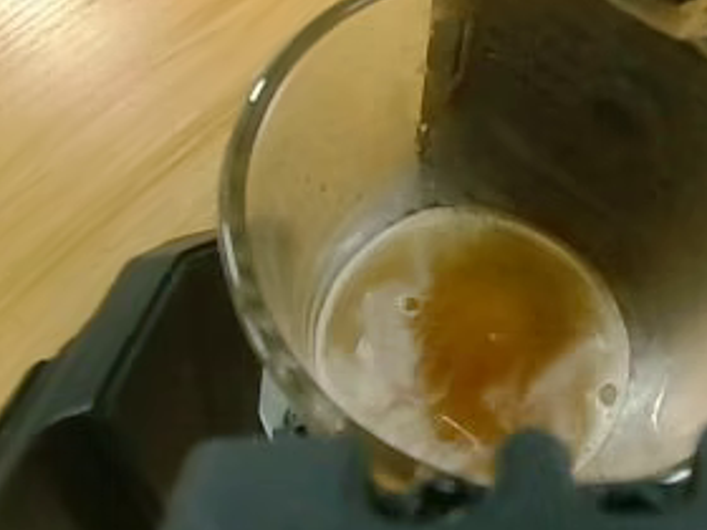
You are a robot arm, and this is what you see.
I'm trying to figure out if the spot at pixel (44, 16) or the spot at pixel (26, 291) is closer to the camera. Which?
Of the spot at pixel (26, 291) and the spot at pixel (44, 16), the one nearer the lens is the spot at pixel (26, 291).
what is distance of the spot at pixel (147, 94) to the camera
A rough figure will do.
Relative to the camera, the spot at pixel (147, 94) sits at a depth of 22 cm.
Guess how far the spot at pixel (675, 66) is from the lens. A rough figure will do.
From the viewpoint of this photo, the spot at pixel (675, 66) is 10 cm away.
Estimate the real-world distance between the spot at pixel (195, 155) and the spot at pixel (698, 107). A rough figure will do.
The spot at pixel (698, 107) lies at a distance from the spot at pixel (195, 155) of about 15 cm.
